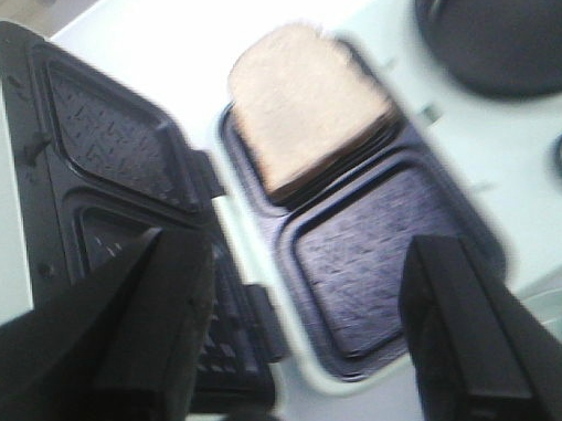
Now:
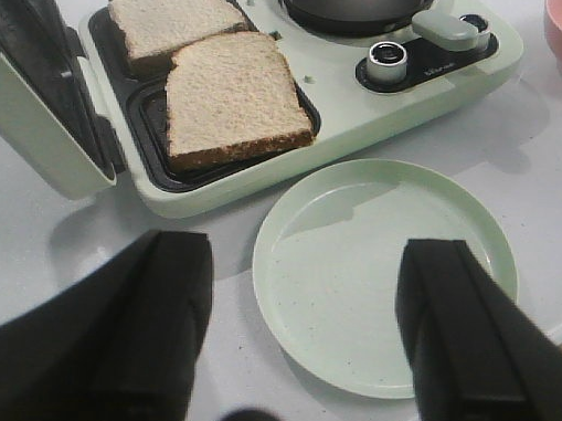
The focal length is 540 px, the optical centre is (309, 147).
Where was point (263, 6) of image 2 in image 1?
[407, 63]
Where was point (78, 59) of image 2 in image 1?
[215, 203]
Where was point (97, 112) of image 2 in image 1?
[247, 281]
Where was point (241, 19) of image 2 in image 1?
[383, 107]
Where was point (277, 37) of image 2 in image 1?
[434, 114]
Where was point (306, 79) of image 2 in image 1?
[486, 184]
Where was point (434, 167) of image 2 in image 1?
out of view
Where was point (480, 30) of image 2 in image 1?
out of view
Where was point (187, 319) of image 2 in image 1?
on the gripper
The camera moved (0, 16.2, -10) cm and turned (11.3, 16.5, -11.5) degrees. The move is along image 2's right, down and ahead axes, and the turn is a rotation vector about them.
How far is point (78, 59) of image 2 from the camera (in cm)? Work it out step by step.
Match in image 1: (215, 203)
Lens distortion: small
Corrected for the turn = (215, 203) rotated by (-11.3, -16.5, 11.5) degrees = (11, 286)
Shift in y = 286 − 59 = 227 px
Pixels from centre = 286 − 147 = 139 px
Depth = (focal length × move down − pixels from centre × move ahead) ÷ shift = (540 × 16.2 − 139 × (-10)) ÷ 227 = (8748 − (-1390)) ÷ 227 = 10138 ÷ 227 = 44.7 cm
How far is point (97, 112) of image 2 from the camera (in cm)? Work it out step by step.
Match in image 1: (247, 281)
Lens distortion: small
Corrected for the turn = (247, 281) rotated by (-11.3, -16.5, 11.5) degrees = (25, 385)
Shift in y = 385 − 112 = 273 px
Pixels from centre = 385 − 147 = 238 px
Depth = (focal length × move down − pixels from centre × move ahead) ÷ shift = (540 × 16.2 − 238 × (-10)) ÷ 273 = (8748 − (-2380)) ÷ 273 = 11128 ÷ 273 = 40.8 cm
